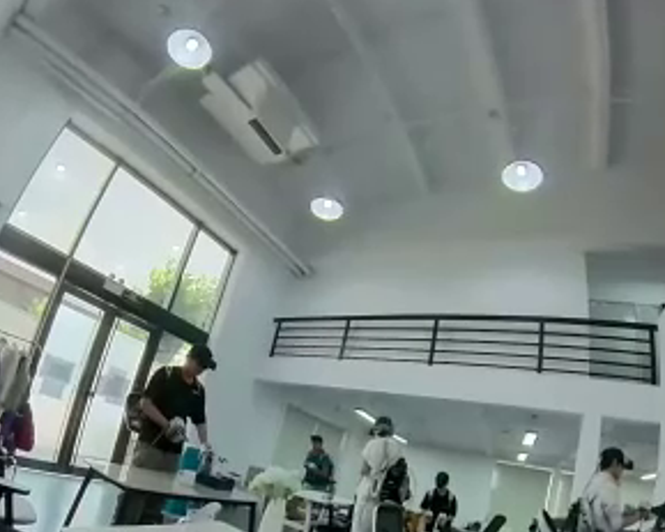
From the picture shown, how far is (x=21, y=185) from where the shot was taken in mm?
3172

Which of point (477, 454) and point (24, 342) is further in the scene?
point (477, 454)

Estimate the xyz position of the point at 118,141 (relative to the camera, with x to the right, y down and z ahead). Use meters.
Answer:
(-2.678, -1.812, 4.246)

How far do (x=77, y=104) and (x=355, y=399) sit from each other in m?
5.80

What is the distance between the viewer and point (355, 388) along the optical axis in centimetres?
485.5

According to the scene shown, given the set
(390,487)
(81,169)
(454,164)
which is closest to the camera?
(390,487)

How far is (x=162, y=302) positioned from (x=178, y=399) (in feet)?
9.35

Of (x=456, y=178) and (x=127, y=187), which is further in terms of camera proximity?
(x=456, y=178)

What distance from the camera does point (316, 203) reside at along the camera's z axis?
5.46 metres

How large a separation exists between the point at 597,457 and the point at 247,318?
5399 mm

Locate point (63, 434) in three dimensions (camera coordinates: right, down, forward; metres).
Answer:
(-3.270, 1.809, 3.079)

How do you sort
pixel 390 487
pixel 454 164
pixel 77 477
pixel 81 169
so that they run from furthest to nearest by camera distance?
pixel 454 164
pixel 81 169
pixel 77 477
pixel 390 487

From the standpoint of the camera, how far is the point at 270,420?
5858 millimetres

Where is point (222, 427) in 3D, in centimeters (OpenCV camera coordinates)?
(-173.9, 248.1, 486.6)

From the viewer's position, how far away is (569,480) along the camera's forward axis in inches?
209.67

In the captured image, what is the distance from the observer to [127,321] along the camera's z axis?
4196 millimetres

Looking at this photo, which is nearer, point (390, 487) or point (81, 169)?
point (390, 487)

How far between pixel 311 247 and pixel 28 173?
484.5 centimetres

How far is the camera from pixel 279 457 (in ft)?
19.47

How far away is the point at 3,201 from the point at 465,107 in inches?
216.56

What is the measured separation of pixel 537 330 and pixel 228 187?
4.88 m

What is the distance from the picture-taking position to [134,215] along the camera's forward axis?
4.62m

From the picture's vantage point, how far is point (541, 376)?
13.316ft
